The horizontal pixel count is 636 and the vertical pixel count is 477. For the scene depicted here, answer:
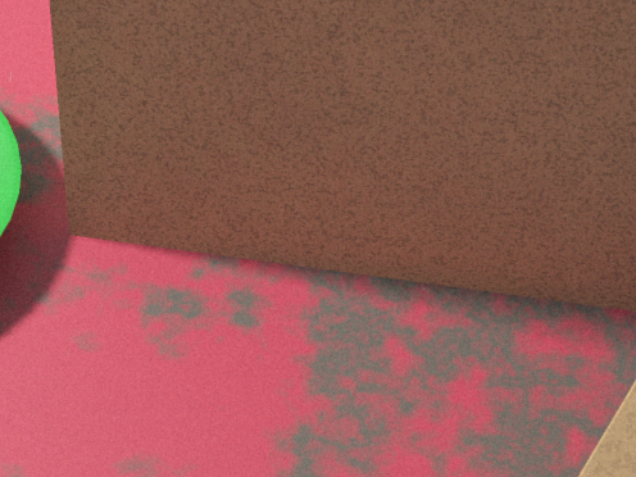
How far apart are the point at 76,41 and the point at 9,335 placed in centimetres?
11.2

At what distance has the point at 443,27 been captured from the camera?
55.5 cm

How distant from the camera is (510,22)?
55.0 cm

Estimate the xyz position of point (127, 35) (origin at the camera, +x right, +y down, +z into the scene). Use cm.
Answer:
(-6.3, -6.7, 57.7)

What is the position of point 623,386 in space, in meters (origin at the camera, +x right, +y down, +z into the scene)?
(0.110, 0.053, 0.621)

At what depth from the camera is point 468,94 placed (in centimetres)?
57.5

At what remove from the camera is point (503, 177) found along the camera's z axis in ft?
1.975

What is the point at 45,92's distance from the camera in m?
0.706

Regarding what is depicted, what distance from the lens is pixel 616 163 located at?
0.589 meters

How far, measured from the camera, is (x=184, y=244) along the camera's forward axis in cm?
65.1

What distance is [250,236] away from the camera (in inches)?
25.31

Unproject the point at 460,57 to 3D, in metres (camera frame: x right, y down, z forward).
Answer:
(0.047, -0.059, 0.564)

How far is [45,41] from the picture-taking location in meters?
0.727
